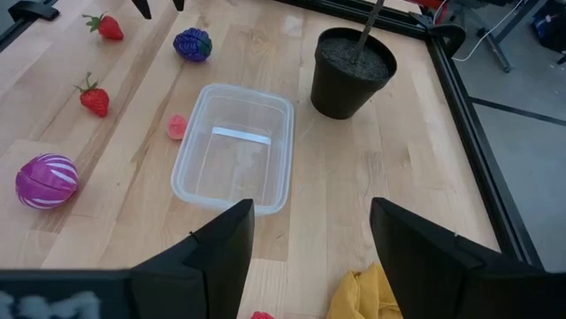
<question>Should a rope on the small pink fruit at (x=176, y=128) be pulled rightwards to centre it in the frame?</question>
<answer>Yes.</answer>
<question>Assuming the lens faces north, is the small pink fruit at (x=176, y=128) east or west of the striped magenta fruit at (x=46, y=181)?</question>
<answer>East.</answer>
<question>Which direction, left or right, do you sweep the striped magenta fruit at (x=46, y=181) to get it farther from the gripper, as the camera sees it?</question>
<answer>Left.</answer>
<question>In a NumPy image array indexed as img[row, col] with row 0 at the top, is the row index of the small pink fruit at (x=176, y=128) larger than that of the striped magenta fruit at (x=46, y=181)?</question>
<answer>No.</answer>
